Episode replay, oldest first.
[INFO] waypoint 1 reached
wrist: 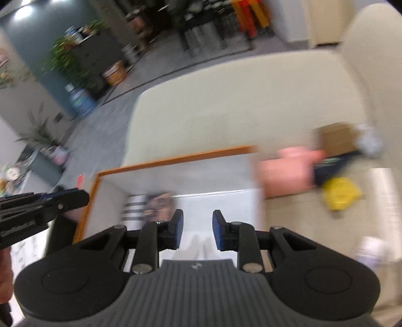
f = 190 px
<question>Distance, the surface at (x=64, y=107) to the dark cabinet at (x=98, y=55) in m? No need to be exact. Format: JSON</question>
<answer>{"answer_m": 1.0}</answer>
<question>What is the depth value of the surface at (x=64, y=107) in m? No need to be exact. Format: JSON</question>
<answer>{"answer_m": 2.2}</answer>
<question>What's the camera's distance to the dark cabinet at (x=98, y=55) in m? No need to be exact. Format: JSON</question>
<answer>{"answer_m": 2.3}</answer>
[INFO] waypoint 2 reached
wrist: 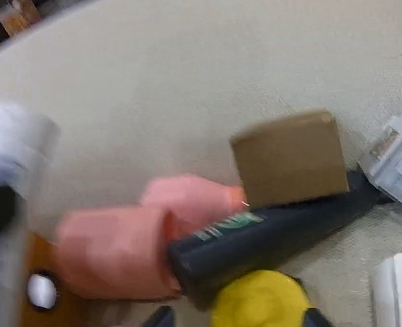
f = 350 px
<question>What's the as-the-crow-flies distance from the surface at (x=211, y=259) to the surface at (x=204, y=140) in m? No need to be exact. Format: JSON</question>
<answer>{"answer_m": 0.1}</answer>
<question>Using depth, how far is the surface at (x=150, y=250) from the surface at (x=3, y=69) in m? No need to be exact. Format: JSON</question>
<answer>{"answer_m": 0.3}</answer>
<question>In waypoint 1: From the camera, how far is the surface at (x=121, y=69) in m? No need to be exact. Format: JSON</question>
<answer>{"answer_m": 2.6}</answer>
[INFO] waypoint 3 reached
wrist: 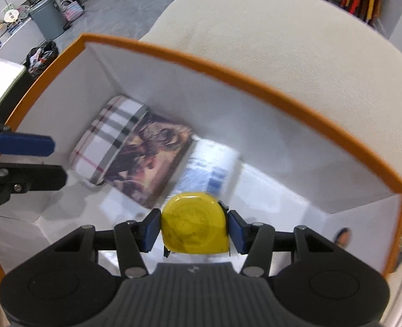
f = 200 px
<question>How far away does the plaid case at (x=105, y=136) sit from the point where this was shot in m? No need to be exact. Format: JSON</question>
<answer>{"answer_m": 0.2}</answer>
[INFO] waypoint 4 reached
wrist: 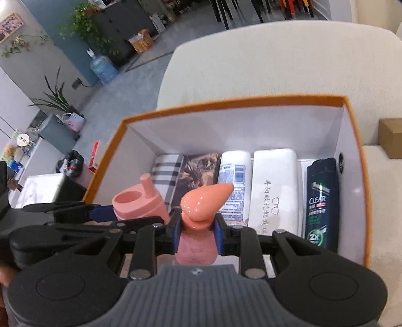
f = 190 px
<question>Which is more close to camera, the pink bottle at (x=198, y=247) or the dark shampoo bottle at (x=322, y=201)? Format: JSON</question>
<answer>{"answer": "pink bottle"}</answer>
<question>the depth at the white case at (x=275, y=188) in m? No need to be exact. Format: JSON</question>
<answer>{"answer_m": 0.2}</answer>
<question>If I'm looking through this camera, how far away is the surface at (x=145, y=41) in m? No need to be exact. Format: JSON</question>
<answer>{"answer_m": 2.5}</answer>
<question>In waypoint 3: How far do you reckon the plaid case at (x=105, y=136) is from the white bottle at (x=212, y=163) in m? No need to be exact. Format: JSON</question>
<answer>{"answer_m": 0.1}</answer>
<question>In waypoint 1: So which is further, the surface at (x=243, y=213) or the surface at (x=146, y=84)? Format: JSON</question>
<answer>{"answer": "surface at (x=146, y=84)"}</answer>
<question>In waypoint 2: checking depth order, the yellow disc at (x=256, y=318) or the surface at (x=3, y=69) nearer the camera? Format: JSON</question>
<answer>{"answer": "yellow disc at (x=256, y=318)"}</answer>
